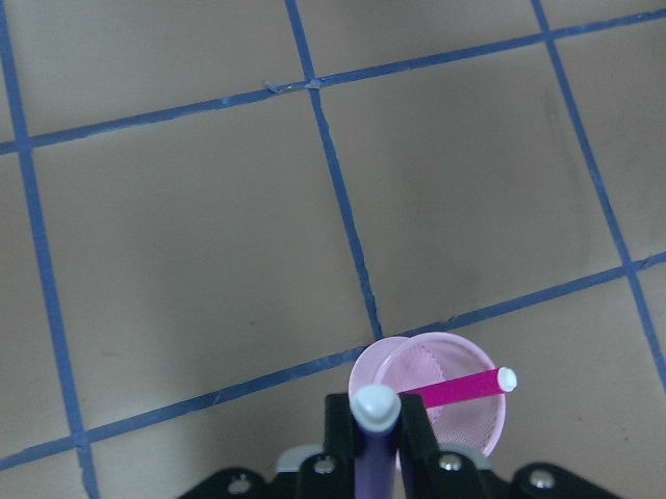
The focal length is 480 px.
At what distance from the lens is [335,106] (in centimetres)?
43.5

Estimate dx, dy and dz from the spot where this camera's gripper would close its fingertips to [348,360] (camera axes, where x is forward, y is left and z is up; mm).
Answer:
(240, 2, -33)

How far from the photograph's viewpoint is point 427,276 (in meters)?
0.422

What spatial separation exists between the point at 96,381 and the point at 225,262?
13.3cm

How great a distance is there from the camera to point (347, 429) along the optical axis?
130mm

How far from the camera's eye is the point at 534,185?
450 millimetres

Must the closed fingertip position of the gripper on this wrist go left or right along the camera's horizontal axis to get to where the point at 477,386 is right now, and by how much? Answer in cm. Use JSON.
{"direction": "right", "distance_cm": 7.8}

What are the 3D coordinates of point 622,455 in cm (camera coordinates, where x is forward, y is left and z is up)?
(41.9, -25.0, -17.9)

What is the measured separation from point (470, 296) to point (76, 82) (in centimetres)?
38.5

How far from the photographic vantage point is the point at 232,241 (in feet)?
1.324

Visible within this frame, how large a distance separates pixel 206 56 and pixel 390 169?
0.191 metres

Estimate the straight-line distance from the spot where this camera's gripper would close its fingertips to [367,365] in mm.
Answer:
221

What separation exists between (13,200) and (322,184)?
0.250 meters

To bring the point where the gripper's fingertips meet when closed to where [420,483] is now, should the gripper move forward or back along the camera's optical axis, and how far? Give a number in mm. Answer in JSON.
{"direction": "back", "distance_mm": 52}

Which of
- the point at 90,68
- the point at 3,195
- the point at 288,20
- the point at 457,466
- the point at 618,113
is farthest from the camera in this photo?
the point at 618,113

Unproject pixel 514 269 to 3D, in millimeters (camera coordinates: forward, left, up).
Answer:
(434, -161, -16)

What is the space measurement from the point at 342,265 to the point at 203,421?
0.549 feet

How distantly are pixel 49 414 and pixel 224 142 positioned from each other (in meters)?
0.254

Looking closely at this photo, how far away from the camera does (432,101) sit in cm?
44.9

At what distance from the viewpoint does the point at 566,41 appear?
47.9 centimetres

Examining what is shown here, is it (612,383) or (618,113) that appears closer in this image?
(612,383)

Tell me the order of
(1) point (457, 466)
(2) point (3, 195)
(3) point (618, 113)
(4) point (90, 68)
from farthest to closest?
1. (3) point (618, 113)
2. (4) point (90, 68)
3. (2) point (3, 195)
4. (1) point (457, 466)

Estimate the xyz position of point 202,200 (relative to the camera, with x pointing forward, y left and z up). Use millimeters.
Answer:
(406, 112, 43)

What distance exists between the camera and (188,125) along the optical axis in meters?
0.414

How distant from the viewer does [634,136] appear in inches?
18.61

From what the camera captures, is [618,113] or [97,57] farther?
[618,113]

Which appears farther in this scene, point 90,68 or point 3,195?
point 90,68
